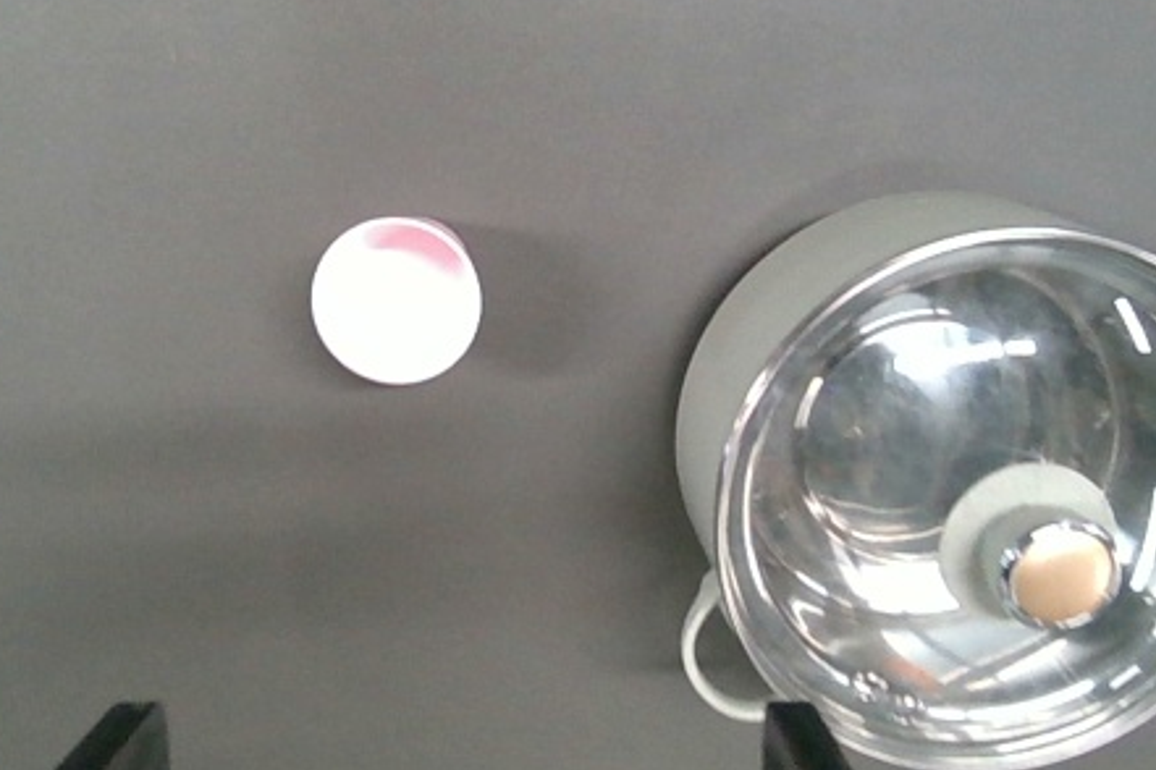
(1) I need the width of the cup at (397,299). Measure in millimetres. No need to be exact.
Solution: 78
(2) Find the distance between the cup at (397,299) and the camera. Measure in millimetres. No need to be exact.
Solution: 464
